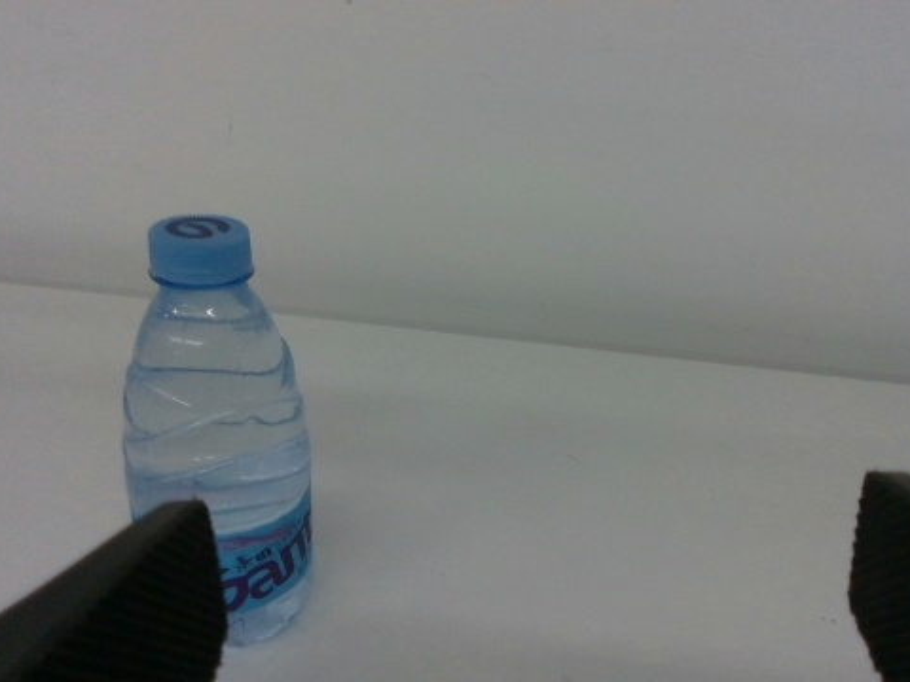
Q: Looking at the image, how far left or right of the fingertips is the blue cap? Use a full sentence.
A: The lateral shift required before the jaws line up with the blue cap is 0.102 meters left.
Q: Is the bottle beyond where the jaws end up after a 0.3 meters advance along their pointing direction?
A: no
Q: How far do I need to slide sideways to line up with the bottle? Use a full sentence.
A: To be in line with the bottle, the fingertips should slide 0.104 meters left.
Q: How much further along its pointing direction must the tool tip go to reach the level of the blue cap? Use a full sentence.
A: Counting only the direction the gripper points, the blue cap is ahead of the jaw tips by 0.160 meters.
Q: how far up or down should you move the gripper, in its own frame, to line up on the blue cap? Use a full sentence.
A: Looking through the wrist camera, the vertical separation between the gripper's forward line and the blue cap is 0.005 meters up.
